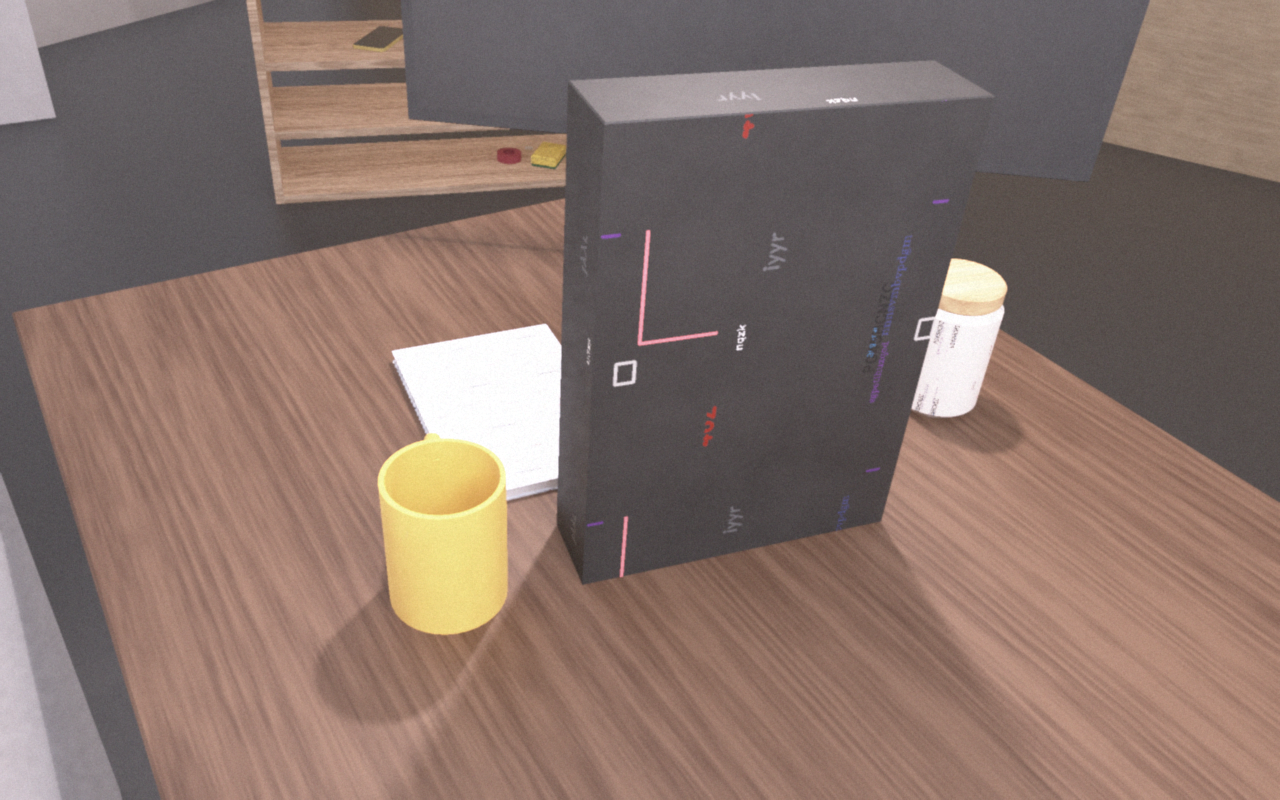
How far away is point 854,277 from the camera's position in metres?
0.565

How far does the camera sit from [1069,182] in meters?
2.772

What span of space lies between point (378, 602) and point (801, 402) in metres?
0.272

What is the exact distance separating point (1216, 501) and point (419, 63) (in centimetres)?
70.1

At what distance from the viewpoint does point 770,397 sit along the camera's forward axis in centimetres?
59.5

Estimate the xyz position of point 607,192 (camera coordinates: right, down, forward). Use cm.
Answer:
(-1.5, -9.6, 48.4)

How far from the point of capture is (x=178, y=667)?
0.564 meters

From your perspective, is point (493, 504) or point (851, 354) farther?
point (851, 354)

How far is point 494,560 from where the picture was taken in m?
0.583

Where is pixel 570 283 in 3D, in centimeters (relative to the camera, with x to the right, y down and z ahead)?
(-3.7, -6.2, 55.5)

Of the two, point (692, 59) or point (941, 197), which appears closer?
point (941, 197)

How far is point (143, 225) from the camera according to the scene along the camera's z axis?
2245 mm

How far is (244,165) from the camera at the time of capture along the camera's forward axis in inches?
99.28

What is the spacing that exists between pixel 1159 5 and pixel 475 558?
290.9cm

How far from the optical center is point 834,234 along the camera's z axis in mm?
543

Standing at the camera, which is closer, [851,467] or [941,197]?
[941,197]

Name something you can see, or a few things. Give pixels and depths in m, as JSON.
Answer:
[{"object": "box", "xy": [749, 300], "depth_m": 0.549}, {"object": "mug", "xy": [445, 551], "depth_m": 0.557}]

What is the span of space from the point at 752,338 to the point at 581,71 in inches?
15.90
